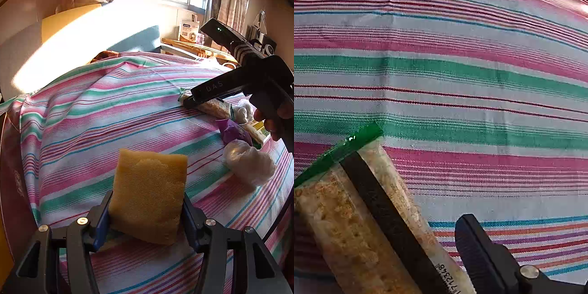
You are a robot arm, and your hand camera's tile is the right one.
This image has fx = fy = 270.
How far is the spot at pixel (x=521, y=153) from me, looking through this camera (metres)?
around 0.160 m

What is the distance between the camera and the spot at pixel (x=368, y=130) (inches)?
around 5.3 in

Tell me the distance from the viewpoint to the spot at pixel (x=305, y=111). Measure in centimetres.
around 13.7 cm

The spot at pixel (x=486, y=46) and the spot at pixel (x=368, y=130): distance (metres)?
around 0.114 m

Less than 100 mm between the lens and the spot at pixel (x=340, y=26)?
no

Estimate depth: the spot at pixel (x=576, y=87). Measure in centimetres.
around 19.8 cm

